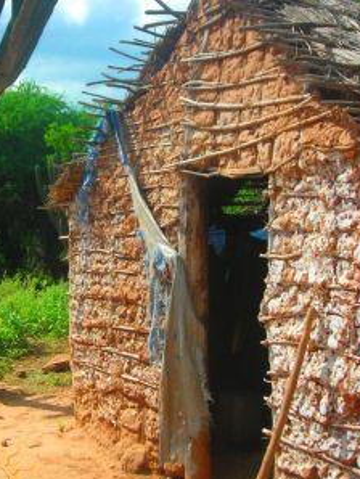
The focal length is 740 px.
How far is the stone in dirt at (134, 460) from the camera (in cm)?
606.6
